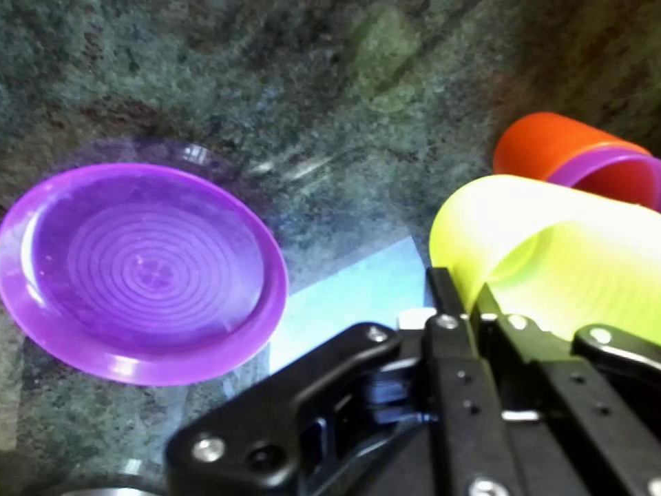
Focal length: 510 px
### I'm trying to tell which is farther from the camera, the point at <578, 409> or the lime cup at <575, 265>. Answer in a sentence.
Of the point at <578, 409> and the lime cup at <575, 265>, the more remote from the camera is the lime cup at <575, 265>.

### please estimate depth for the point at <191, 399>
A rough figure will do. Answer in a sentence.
By my estimate, the point at <191, 399> is 44 centimeters from the camera.

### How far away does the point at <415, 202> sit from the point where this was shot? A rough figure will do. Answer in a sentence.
The camera depth at the point at <415, 202> is 35 centimeters.

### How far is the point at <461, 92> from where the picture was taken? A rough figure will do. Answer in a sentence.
The point at <461, 92> sits 31 centimeters from the camera.

